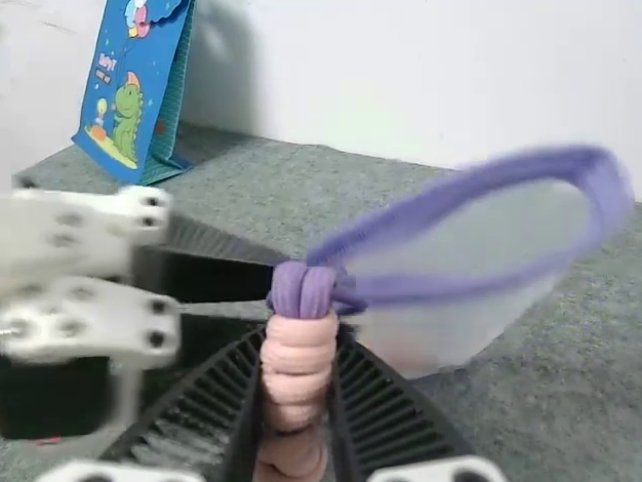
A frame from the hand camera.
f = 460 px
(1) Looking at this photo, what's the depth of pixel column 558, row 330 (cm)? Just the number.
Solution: 34.8
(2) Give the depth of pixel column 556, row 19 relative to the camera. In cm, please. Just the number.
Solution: 42.1
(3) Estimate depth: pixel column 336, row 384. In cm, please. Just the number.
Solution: 10.3
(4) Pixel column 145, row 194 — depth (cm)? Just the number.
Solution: 15.5
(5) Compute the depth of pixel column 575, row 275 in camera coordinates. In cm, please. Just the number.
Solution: 39.2
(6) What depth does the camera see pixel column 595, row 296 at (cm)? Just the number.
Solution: 37.1
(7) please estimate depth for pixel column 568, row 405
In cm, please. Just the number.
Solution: 30.0
